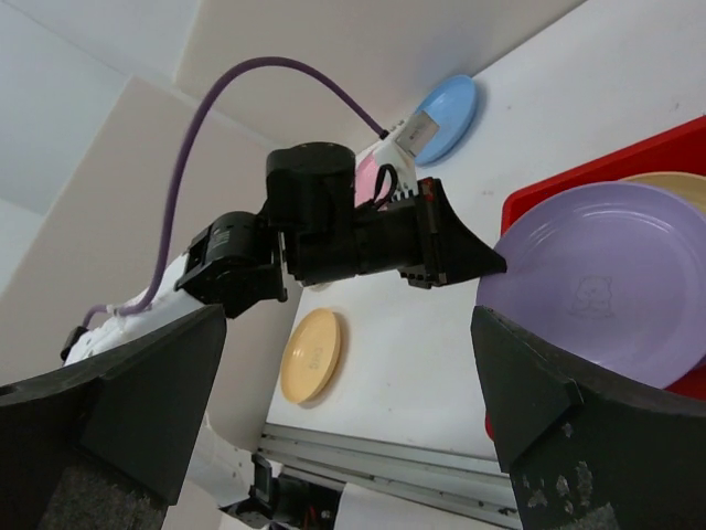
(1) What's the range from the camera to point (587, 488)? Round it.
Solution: roughly 7 cm
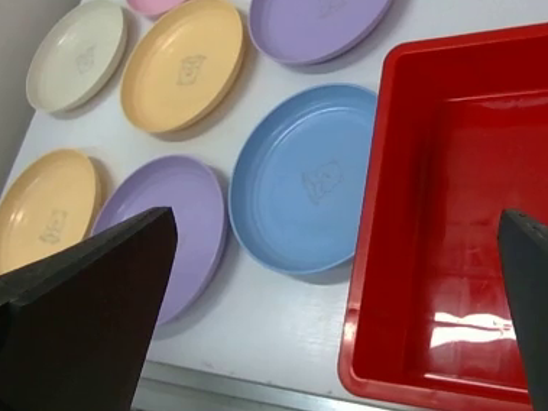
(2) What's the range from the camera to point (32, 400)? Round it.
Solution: roughly 9 cm
